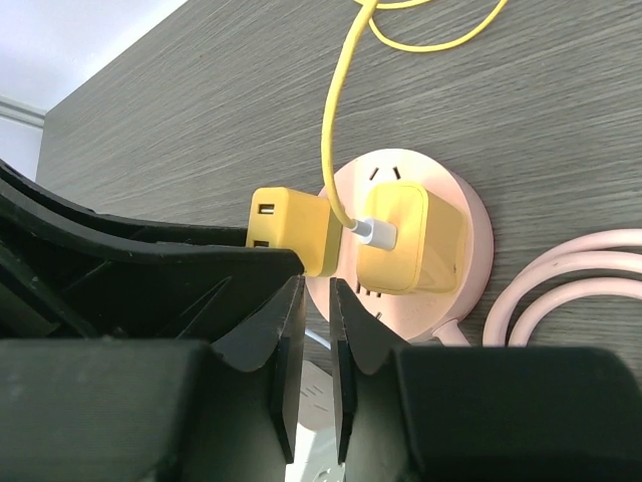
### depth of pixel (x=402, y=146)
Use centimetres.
In this image, the depth of pixel (x=402, y=146) is roughly 23.0 cm.

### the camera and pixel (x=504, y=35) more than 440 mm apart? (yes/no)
No

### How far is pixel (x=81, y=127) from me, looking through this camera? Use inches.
Pixel (x=81, y=127) appears at a camera distance of 23.3 in.

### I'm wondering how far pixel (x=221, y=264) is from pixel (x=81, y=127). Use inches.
A straight line from pixel (x=81, y=127) to pixel (x=221, y=264) would be 22.5 in long.

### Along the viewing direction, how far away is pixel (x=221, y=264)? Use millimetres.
Pixel (x=221, y=264) sits 161 mm from the camera.

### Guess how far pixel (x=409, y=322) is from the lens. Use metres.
Pixel (x=409, y=322) lies at roughly 0.181 m from the camera.

